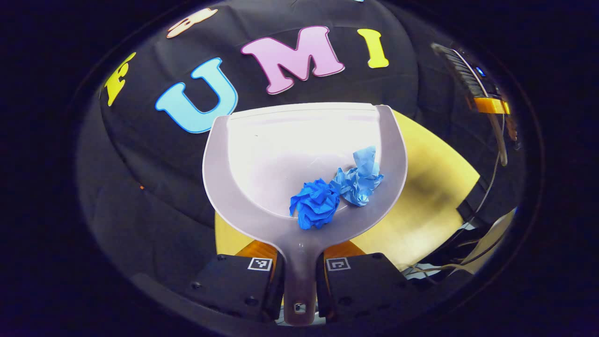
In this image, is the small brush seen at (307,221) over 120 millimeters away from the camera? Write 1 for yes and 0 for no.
There isn't a small brush in this view.
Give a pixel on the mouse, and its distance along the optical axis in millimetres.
This photo doesn't show any mouse.
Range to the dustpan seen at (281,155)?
153 millimeters
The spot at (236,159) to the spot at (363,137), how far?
143 millimeters
